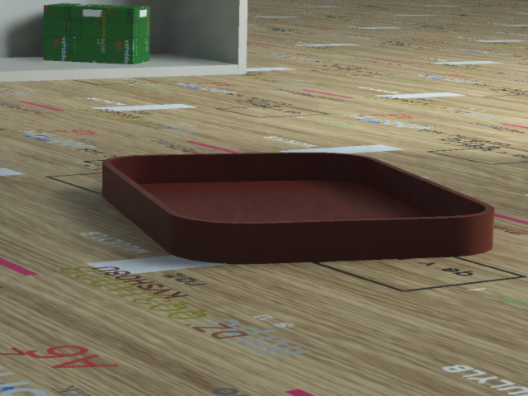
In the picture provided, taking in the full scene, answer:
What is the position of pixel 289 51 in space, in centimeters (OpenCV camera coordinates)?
(4.1, -23.3, 268.4)

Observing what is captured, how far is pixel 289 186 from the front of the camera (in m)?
1.28

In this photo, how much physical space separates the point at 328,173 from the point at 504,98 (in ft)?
2.45

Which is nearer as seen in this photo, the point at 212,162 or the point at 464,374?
the point at 464,374

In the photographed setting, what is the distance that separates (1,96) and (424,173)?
0.69m

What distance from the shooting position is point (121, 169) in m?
1.26

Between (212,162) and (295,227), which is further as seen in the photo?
(212,162)

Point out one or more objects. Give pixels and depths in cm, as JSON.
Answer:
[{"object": "tray", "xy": [293, 200], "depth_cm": 121.6}]

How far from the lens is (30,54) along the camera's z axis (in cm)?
230.6

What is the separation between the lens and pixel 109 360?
77.2 cm

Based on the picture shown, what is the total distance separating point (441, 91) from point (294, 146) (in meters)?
0.59

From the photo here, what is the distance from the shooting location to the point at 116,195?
117.8cm

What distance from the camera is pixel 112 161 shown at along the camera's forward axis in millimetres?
1246

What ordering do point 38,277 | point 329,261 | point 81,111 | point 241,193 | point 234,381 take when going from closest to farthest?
point 234,381 < point 38,277 < point 329,261 < point 241,193 < point 81,111

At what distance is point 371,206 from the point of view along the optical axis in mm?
1195

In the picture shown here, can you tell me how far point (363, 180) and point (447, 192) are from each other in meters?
0.17

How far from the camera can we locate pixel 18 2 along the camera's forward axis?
2285 mm

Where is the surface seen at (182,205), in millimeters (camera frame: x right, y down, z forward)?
(-57, 5, 1181)
